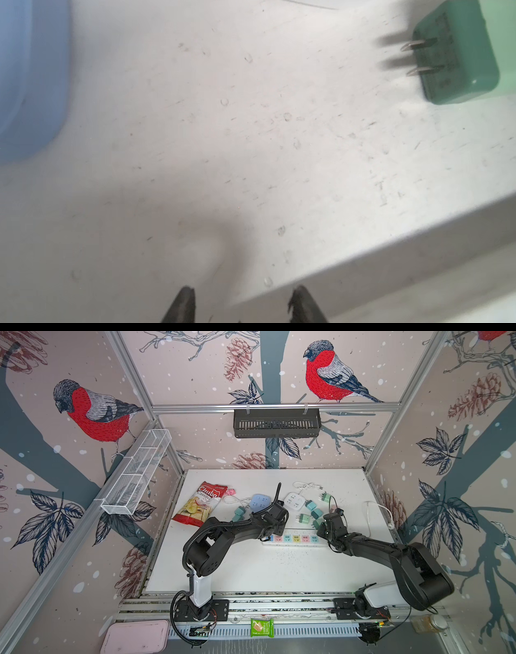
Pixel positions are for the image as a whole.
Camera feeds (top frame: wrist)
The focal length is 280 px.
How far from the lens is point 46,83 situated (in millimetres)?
108

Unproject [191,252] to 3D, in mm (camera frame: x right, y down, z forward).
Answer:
(-30, 38, 126)

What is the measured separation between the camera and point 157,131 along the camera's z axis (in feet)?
0.420

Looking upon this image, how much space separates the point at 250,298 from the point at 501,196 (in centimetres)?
12.7

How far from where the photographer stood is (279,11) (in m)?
0.139

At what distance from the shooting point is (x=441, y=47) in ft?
0.422

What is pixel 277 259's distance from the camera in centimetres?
12.9

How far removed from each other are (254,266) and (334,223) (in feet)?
0.135

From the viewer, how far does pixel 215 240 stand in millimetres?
127

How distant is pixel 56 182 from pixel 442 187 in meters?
0.180

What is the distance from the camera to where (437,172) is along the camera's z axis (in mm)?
139

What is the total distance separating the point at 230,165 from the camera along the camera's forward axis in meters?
0.130

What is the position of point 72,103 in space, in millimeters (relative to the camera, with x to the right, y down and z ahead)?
(-88, -26, 126)

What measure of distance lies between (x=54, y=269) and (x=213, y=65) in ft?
0.367
